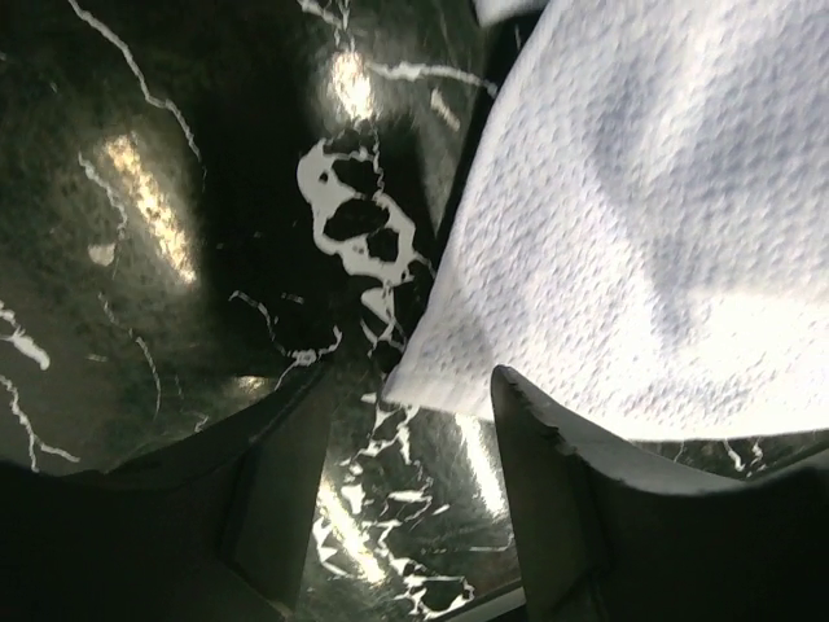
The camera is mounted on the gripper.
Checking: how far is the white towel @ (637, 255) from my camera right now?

15.3 cm.

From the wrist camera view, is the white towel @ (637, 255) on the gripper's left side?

No.

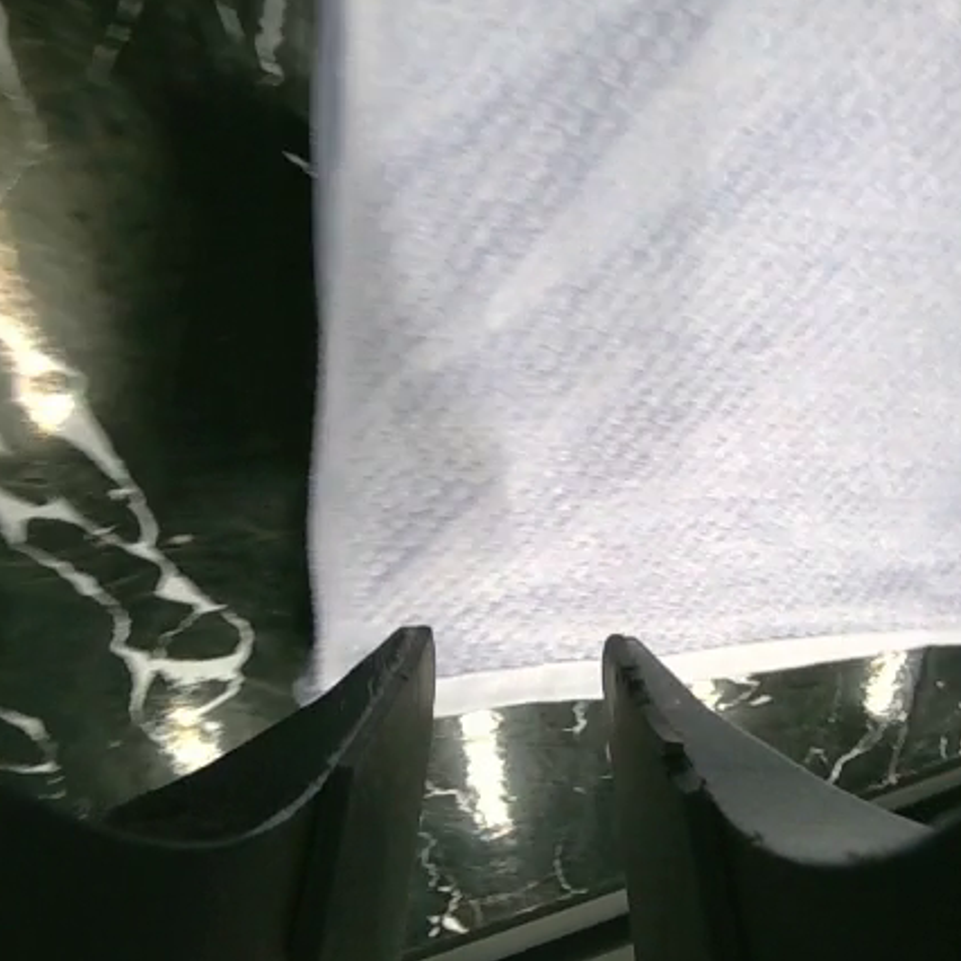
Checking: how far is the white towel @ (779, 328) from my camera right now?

18.3 cm.

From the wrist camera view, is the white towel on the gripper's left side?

No.

